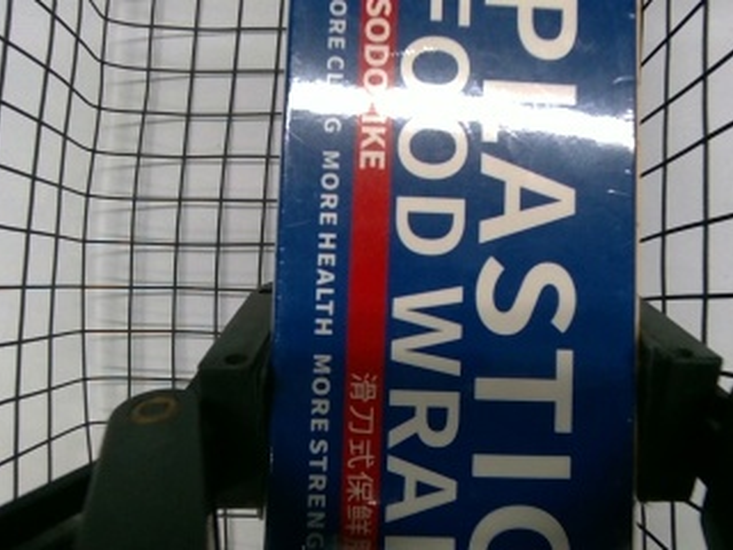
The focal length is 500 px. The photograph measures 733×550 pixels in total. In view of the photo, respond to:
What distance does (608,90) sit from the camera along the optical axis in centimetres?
6.2

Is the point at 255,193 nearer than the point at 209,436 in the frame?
No

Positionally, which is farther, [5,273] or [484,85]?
[5,273]

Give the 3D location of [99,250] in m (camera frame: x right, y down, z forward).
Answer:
(-0.081, -0.007, 0.156)

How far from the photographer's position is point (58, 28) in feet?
0.53

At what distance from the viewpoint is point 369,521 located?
2.42 inches

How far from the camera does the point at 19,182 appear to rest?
0.524 ft

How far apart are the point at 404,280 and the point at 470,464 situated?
0.02 m

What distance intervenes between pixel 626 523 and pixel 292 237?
55 mm

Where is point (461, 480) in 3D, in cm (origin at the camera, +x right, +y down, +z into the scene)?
(1.2, 2.5, 6.1)

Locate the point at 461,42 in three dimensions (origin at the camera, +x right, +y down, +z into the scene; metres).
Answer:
(0.012, -0.030, 0.063)

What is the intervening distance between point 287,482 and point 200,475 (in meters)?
0.01

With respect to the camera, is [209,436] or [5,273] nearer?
[209,436]

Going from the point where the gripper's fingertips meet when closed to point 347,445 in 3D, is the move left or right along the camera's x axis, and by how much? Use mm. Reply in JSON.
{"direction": "left", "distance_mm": 17}

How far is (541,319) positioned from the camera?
6.1 cm

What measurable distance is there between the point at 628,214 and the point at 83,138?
159 millimetres

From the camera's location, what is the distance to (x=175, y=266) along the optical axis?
0.15m

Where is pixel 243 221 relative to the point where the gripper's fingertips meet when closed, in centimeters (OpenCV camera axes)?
(-5.1, -2.3, 3.9)

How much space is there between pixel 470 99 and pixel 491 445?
0.143 ft

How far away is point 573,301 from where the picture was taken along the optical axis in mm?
61

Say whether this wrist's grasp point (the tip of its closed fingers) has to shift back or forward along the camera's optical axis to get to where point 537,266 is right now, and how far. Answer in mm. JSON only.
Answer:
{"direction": "back", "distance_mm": 50}

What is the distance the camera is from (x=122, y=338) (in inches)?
6.08

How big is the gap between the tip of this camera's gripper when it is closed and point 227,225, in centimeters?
7.2

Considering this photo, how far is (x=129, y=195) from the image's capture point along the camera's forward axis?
0.16m
